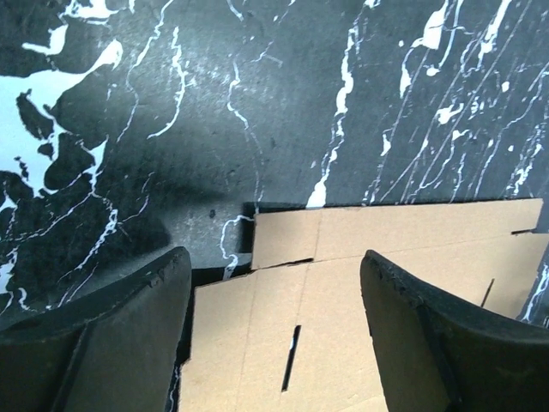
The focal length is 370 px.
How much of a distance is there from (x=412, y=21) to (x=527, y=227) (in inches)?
8.79

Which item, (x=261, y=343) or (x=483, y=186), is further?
(x=483, y=186)

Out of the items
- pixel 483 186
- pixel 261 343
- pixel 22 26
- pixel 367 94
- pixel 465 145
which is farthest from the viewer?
pixel 483 186

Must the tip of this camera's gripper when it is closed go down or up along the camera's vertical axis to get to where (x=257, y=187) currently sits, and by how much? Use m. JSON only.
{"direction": "up", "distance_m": 0.027}

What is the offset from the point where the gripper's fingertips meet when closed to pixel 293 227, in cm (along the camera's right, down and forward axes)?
(1.0, -0.8, 3.7)

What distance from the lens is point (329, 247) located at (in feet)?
0.665

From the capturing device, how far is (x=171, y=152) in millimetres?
145

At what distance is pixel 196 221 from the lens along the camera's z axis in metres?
0.160

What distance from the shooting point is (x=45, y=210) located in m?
0.130

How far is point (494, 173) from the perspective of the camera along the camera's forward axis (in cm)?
25.9

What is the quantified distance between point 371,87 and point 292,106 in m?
0.046

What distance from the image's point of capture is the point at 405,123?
20.0 cm

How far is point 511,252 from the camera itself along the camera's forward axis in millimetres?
304

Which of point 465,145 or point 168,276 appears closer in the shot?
point 168,276

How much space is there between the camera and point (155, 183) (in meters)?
0.146

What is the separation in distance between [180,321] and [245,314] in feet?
0.209

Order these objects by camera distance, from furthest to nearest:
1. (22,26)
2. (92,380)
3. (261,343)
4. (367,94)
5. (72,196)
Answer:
(261,343) → (367,94) → (72,196) → (22,26) → (92,380)

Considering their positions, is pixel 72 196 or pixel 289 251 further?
pixel 289 251

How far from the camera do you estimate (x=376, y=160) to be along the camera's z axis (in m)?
0.199

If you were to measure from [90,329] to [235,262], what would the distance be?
108 mm

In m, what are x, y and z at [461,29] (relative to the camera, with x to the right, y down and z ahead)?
(0.101, -0.095, 0.197)

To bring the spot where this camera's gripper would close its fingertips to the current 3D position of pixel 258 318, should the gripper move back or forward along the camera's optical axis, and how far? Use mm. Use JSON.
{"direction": "forward", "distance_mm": 46}

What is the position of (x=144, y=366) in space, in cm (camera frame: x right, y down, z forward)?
(-3.4, 4.2, 9.7)

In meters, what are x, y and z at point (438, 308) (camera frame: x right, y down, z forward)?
(0.037, 0.023, 0.083)

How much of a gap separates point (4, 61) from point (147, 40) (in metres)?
0.043

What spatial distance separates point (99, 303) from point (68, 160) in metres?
0.064

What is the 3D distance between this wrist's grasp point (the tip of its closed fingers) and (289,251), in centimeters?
4.1
